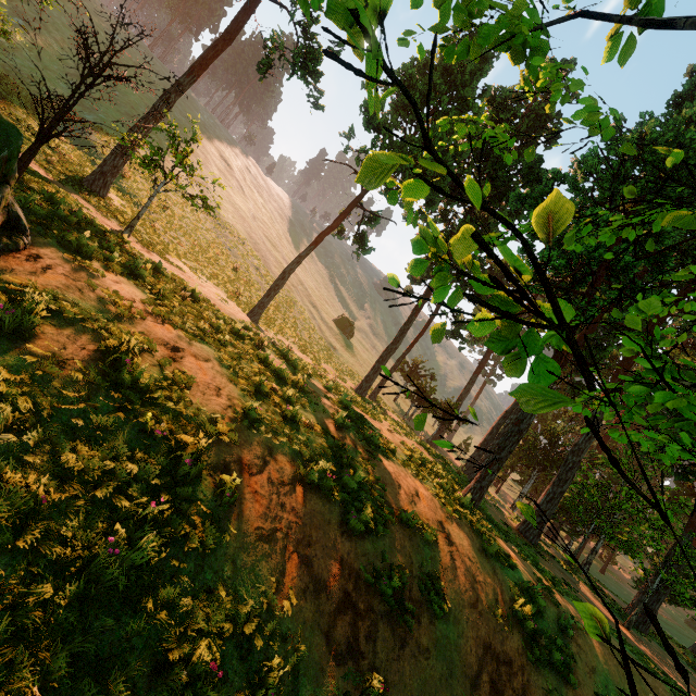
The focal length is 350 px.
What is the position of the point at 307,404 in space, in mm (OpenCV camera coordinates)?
(-1292, 1774, 11023)

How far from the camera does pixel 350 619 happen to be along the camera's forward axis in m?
6.32

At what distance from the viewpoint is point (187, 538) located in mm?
4941

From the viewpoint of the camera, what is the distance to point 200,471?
5.55 meters

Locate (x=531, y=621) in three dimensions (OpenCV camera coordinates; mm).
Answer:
(4653, 6944, 8836)

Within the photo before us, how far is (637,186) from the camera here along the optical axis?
43.7 feet

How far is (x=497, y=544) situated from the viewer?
11.5m

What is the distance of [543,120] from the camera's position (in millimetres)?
25812

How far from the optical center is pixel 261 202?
68.8m

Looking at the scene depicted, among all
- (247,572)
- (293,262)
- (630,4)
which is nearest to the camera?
(630,4)

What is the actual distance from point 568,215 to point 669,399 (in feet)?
15.7

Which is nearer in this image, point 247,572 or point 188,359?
point 247,572

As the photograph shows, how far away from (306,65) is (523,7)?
1846 cm

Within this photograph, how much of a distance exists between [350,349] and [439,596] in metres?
40.2

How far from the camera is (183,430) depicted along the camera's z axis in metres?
5.98

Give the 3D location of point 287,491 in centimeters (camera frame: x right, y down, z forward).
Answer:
(-122, 288, 702)

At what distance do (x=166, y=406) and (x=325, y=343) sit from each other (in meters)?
33.9

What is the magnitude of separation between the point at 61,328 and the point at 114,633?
453 cm

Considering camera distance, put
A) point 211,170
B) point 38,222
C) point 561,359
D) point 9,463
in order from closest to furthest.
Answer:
point 9,463, point 38,222, point 561,359, point 211,170

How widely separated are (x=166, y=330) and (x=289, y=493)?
4.68 meters

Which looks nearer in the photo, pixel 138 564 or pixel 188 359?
pixel 138 564

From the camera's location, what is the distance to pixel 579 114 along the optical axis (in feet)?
13.0

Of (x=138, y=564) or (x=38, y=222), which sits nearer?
(x=138, y=564)
